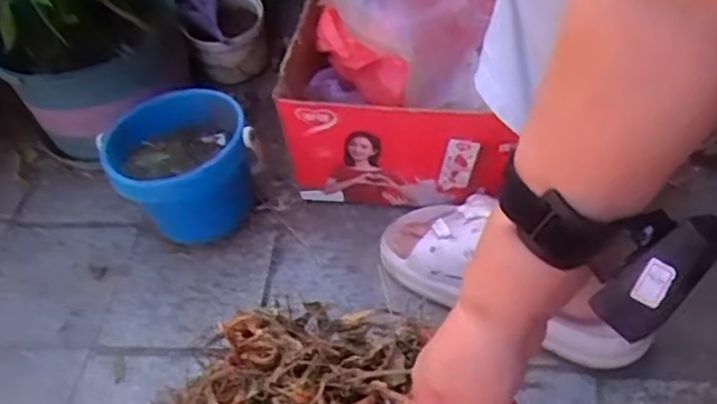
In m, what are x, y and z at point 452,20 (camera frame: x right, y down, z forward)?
(0.085, -0.164, 0.651)

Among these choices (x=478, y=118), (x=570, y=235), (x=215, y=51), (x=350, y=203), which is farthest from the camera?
(x=215, y=51)

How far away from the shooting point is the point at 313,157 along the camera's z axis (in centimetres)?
73.9

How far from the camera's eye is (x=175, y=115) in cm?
77.4

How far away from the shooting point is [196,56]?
905mm

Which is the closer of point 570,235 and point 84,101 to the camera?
point 570,235

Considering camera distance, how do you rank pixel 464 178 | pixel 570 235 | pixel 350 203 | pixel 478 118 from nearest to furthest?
pixel 570 235
pixel 478 118
pixel 464 178
pixel 350 203

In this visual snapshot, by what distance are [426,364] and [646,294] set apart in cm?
13.9

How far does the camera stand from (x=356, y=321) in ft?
1.931

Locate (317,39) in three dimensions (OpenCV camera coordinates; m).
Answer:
(-0.043, -0.170, 0.752)

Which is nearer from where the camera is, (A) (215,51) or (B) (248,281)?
(B) (248,281)

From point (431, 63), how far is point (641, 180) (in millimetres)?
339

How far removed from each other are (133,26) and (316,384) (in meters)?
0.555

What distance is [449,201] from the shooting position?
2.430 feet

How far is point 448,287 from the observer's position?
0.658 m

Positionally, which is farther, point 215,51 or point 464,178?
point 215,51

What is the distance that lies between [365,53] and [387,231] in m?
0.179

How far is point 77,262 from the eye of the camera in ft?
2.459

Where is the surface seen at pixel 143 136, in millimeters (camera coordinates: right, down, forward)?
(-231, -71, 772)

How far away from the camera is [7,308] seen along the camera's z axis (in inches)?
28.86

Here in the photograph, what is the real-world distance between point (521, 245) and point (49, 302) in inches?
21.08

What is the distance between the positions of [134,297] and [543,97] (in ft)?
1.671

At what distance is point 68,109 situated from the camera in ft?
2.617
